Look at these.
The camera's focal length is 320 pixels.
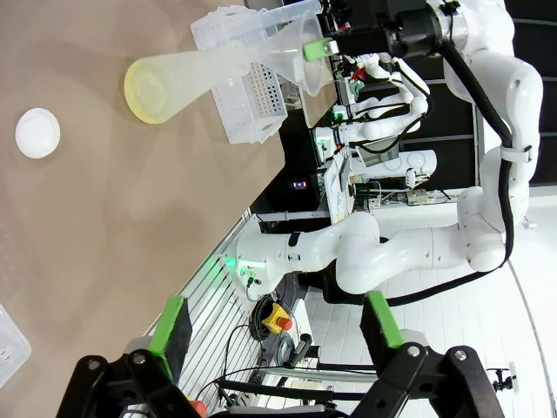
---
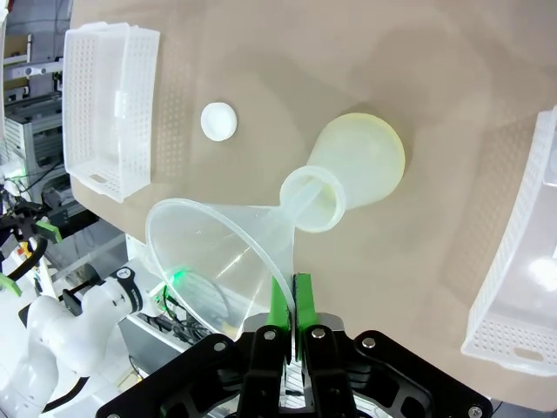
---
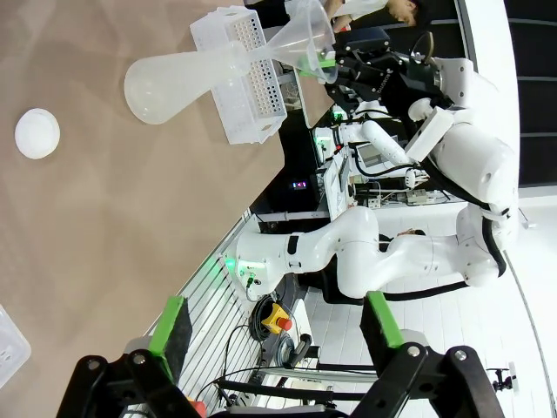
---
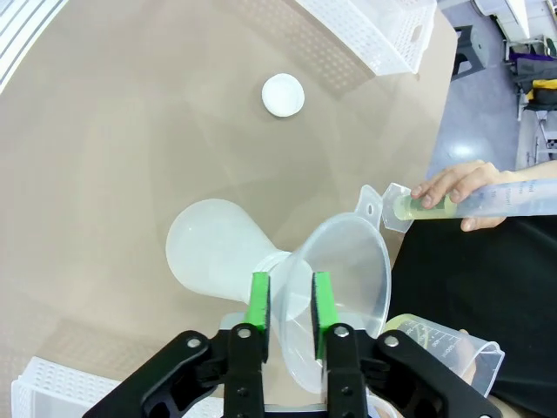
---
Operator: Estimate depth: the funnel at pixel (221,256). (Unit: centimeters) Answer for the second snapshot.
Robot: 18.6
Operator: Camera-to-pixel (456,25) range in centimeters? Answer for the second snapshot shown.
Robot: 25.3
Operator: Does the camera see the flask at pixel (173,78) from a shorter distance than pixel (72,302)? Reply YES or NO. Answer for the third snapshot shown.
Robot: NO.
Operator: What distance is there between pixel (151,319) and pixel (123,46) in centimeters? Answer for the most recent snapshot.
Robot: 30.0
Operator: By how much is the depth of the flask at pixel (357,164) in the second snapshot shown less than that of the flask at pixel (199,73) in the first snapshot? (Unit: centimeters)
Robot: 11.6
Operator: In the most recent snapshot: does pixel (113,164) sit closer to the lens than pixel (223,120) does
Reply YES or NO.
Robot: YES.
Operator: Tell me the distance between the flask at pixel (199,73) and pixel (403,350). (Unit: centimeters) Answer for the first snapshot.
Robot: 37.1
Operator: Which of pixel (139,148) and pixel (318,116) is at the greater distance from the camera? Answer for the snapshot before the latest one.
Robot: pixel (318,116)
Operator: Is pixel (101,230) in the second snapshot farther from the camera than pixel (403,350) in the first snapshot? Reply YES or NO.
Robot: YES.
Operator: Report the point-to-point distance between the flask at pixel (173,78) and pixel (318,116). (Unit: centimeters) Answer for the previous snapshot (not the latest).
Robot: 167.3
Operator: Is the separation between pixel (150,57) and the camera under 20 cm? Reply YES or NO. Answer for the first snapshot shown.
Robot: NO.
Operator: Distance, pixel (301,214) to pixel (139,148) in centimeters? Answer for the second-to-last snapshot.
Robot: 175.4
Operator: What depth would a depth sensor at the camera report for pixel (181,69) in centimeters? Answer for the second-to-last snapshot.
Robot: 35.4
